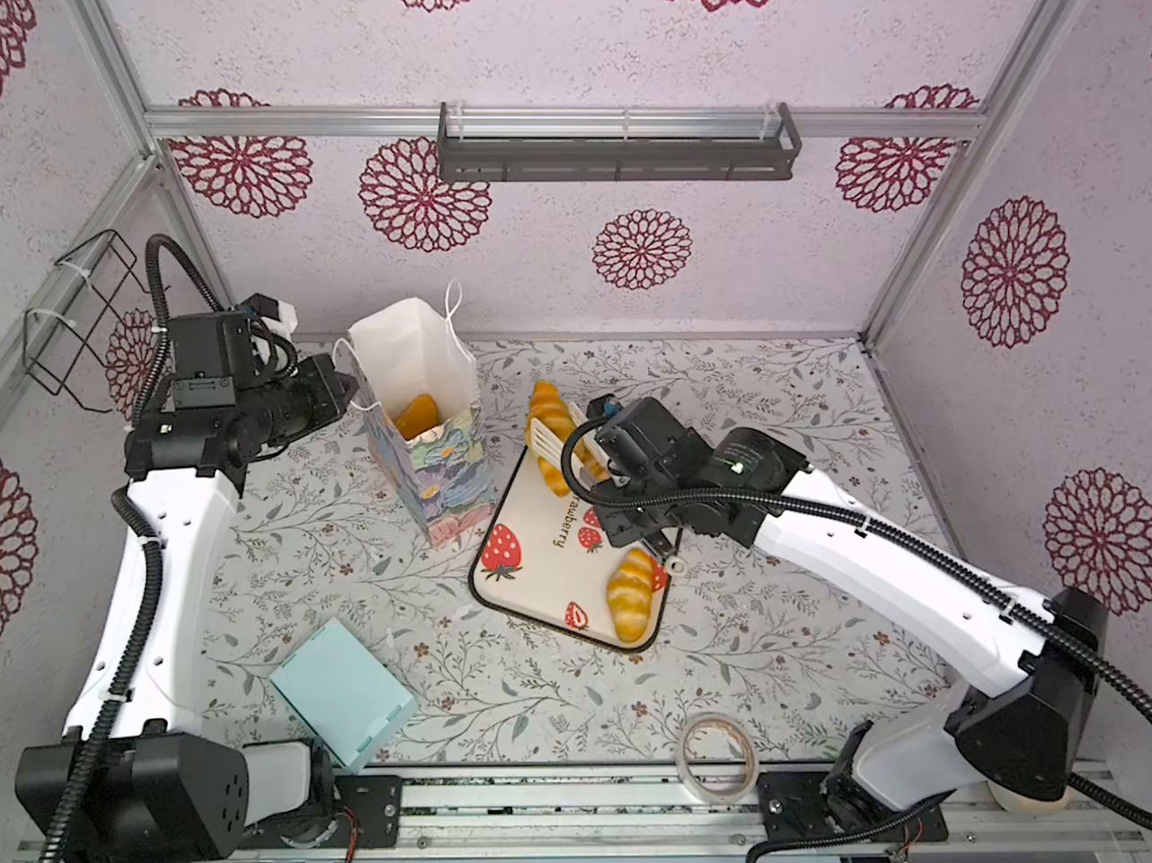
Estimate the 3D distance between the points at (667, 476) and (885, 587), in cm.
17.2
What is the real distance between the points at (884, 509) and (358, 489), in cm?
80.6
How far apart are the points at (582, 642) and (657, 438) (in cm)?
43.1
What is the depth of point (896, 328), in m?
1.227
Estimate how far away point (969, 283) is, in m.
1.031
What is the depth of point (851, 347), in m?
1.236
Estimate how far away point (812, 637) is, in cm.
89.4
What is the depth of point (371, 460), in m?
1.071
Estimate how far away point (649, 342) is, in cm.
124.3
